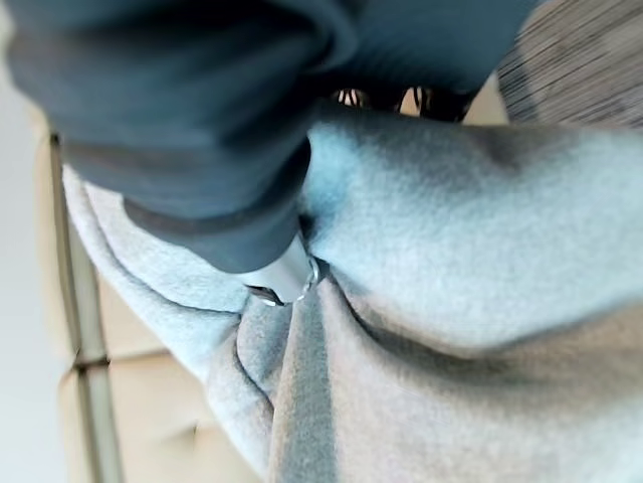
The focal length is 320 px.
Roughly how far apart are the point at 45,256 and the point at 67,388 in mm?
331

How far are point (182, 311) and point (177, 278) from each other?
0.014 metres

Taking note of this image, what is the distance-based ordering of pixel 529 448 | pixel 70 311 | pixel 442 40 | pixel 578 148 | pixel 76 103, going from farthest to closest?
pixel 70 311, pixel 529 448, pixel 578 148, pixel 442 40, pixel 76 103

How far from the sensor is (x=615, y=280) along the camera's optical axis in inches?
4.13

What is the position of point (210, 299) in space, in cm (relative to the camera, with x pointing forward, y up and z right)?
(11.3, -1.5, -3.5)

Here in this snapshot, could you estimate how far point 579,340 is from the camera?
0.375 ft

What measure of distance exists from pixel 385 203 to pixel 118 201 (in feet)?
0.266

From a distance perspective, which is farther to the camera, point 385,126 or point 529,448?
point 529,448

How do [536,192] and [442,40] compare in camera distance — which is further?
[536,192]

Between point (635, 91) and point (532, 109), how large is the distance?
137 mm

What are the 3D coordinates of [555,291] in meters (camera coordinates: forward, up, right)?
(0.108, -0.011, 0.083)

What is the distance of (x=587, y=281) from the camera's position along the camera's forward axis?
4.16 inches

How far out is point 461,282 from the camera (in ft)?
0.350

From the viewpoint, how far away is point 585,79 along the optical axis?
0.498 m

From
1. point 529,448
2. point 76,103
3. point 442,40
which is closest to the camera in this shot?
point 76,103

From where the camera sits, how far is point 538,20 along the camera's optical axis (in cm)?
53.8

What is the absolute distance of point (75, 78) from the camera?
0.131ft

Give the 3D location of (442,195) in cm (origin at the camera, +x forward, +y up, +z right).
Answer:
(9.0, 1.8, 3.8)

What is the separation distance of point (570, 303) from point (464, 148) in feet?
0.218

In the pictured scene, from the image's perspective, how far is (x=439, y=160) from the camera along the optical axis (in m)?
0.093

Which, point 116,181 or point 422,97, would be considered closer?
point 116,181

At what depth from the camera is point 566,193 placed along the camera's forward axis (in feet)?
0.307

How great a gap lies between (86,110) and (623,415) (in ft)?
0.565
